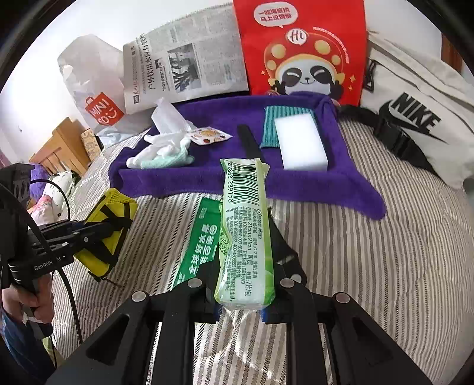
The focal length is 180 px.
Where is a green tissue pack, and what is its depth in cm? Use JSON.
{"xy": [244, 285], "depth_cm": 6.7}
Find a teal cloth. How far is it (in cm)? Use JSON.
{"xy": [272, 111], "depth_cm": 28.6}
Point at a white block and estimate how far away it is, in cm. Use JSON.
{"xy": [302, 147], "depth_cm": 19.0}
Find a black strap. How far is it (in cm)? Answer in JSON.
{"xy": [372, 120], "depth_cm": 25.2}
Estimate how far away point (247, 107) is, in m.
0.318
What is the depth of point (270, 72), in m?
0.274
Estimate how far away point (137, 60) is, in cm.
26.5
